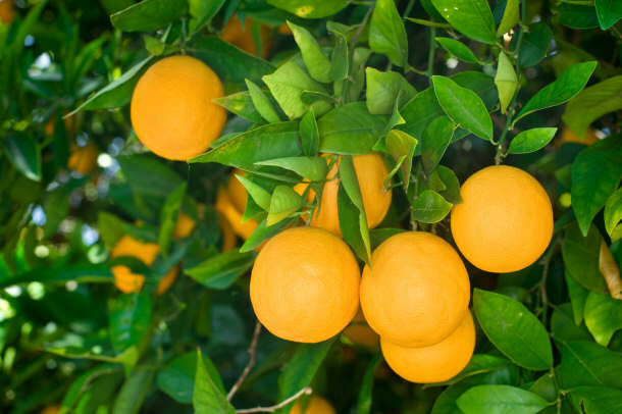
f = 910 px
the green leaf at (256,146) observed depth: 60.3 cm
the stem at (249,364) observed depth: 73.1 cm
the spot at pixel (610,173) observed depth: 61.8 cm
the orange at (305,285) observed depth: 56.4 cm
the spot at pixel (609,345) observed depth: 64.3 cm
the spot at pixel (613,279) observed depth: 63.3 cm
